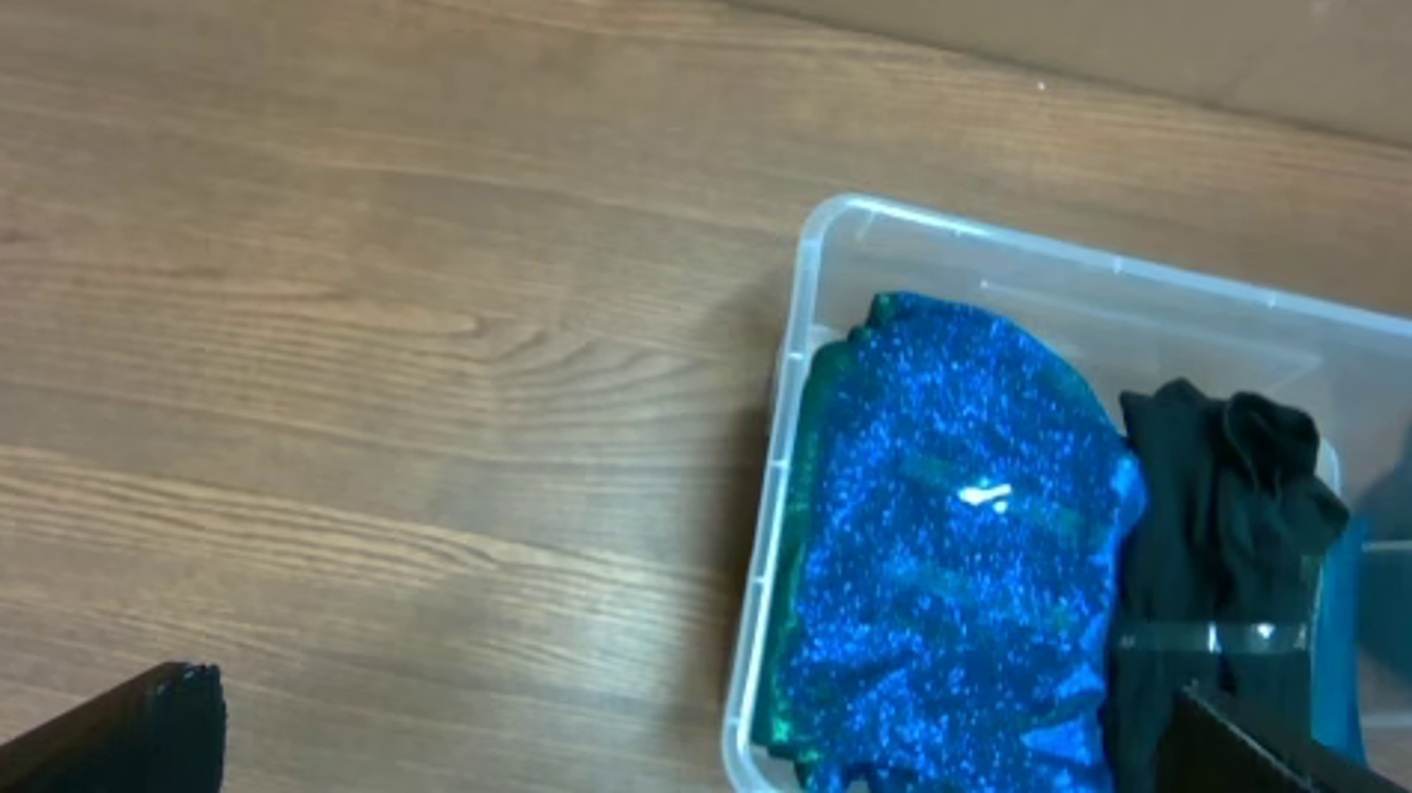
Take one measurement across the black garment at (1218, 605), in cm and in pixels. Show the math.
Real span ≈ 8.0 cm
Opposite edges: (1119, 600), (1309, 611)
Span in pixels = √((1309 - 1119)² + (611 - 600)²) = 190 px
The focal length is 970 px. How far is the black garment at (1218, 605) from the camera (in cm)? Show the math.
Depth = focal length × real span / span in pixels = 970 × 8.0 / 190 = 40.8 cm
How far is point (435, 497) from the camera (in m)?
0.533
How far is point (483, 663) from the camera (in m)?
0.509
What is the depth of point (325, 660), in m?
0.500
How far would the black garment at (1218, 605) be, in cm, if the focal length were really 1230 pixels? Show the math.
Depth = focal length × real span / span in pixels = 1230 × 8.0 / 190 = 51.8 cm
